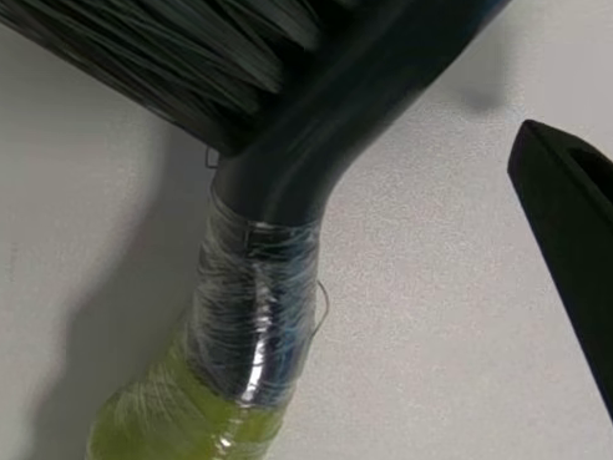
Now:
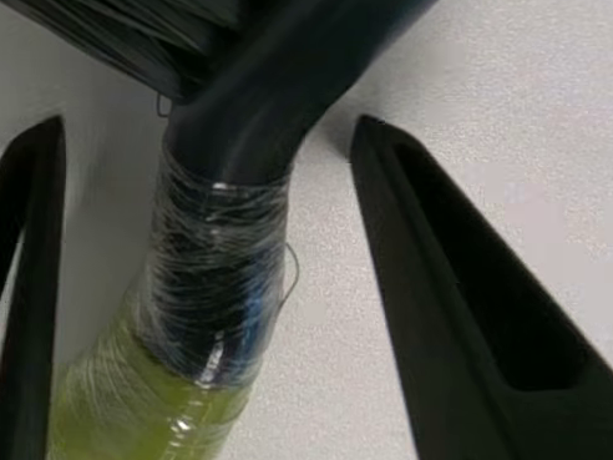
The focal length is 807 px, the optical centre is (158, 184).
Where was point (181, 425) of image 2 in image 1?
[223, 442]
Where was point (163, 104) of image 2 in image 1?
[212, 156]
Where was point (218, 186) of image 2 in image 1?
[260, 225]
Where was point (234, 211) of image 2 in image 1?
[274, 248]
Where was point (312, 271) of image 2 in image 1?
[339, 311]
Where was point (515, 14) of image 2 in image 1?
[521, 81]
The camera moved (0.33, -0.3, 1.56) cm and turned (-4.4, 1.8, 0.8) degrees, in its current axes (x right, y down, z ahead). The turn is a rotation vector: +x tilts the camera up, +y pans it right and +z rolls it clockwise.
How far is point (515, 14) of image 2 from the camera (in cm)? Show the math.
Same point in image 1: (521, 81)
Lens distortion: small
Corrected for the turn = (521, 81) rotated by (4.4, -1.8, -0.8) degrees = (494, 14)
Parallax in x = 494 - 515 = -21 px
Pixels from centre = 494 - 158 = 336 px
Depth = (focal length · move right - pixels from centre · move ahead) / parallax = (807 · 0.33 - 336 · 1.56) / (-21) = (266.31 - 524.16) / (-21) = -257.85 / (-21) = 12.3 cm
